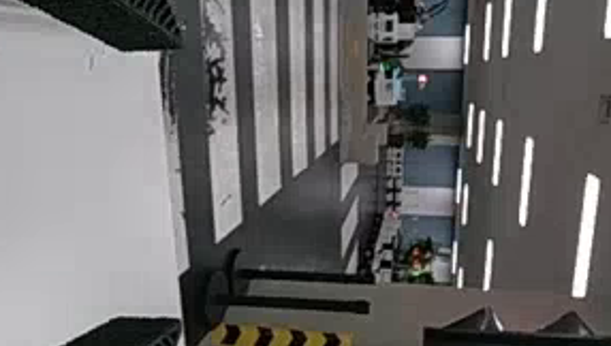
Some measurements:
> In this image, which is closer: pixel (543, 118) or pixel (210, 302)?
pixel (210, 302)
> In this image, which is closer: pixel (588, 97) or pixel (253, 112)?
pixel (253, 112)
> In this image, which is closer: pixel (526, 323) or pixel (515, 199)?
pixel (526, 323)
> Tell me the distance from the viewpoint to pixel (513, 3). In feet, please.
24.6 feet
